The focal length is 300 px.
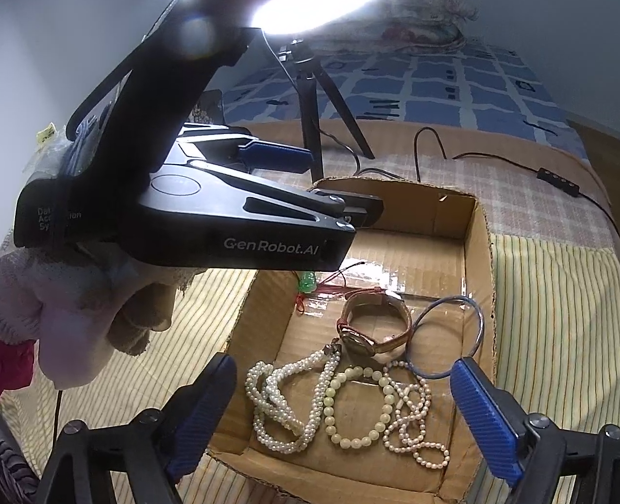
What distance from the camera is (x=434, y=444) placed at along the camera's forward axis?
0.553 feet

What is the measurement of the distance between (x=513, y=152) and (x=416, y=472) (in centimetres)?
45.8

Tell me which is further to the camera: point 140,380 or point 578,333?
point 140,380

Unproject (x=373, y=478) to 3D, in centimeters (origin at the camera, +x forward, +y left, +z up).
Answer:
(16.6, -4.2, -16.3)

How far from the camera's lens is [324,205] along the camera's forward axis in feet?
0.378

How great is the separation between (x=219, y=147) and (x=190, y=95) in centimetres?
9.3

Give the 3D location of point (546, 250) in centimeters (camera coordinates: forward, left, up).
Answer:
(24.9, -25.4, 0.6)

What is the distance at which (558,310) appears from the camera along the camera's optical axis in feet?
0.676

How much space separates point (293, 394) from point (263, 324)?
2.44 inches

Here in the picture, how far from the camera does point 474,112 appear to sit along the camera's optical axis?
0.502m

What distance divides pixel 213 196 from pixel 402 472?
0.212 m

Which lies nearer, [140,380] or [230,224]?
[230,224]

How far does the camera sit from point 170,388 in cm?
25.3

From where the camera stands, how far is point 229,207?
89 millimetres

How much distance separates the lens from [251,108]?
695mm

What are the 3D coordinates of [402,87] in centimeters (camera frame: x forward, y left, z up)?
(63.1, -21.5, 41.1)

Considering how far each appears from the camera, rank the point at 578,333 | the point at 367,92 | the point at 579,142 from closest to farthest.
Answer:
1. the point at 578,333
2. the point at 579,142
3. the point at 367,92

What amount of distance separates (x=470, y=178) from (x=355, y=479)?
14.47 inches

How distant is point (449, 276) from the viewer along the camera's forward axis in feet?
0.845

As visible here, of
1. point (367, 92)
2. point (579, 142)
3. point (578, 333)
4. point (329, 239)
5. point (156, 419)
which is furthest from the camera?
point (367, 92)

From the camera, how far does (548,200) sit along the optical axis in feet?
0.975

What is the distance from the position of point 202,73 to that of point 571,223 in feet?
1.329

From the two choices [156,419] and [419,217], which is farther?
[419,217]
